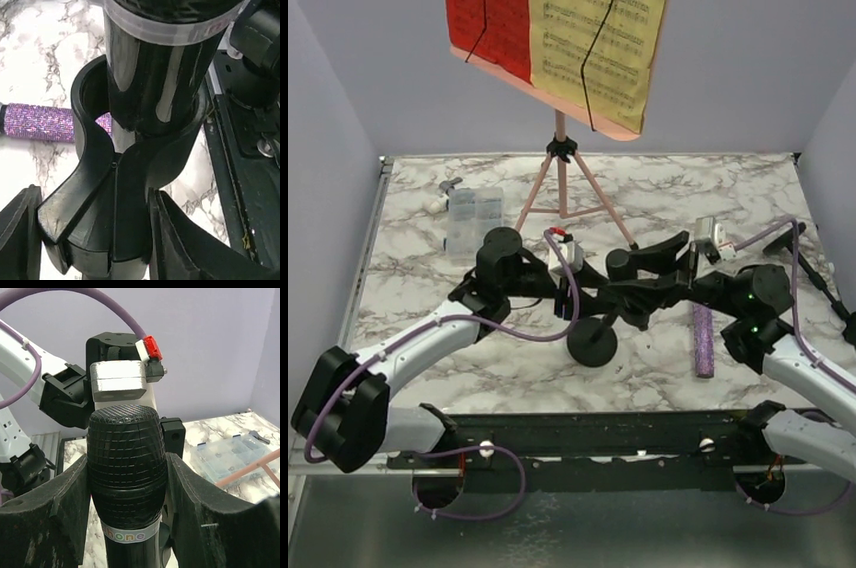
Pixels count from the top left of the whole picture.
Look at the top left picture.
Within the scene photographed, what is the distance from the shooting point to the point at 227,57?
560 mm

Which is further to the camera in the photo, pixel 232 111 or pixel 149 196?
pixel 232 111

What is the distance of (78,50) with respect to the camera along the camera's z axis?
55.1 centimetres

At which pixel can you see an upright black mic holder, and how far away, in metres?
(111, 205), 0.129 metres

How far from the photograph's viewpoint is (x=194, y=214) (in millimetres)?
400

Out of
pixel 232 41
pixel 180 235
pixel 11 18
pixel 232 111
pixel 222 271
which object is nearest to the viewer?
pixel 222 271

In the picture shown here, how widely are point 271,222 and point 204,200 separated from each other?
0.07 metres

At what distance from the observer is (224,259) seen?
0.08m

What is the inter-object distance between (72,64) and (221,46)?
23.4 centimetres

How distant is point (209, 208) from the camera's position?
40.6 cm

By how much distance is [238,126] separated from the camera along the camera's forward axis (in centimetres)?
47.3

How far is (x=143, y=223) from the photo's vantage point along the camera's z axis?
0.13m

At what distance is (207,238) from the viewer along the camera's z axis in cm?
9.3

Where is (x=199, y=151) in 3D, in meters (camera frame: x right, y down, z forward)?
(0.073, 0.015, 0.456)

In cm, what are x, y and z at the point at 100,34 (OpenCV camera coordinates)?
(-6.5, -16.8, 57.9)

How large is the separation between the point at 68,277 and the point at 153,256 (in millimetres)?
242

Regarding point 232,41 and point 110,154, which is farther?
point 232,41

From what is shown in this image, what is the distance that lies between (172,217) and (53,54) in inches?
18.87

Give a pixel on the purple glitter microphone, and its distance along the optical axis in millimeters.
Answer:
(39, 121), 413 millimeters
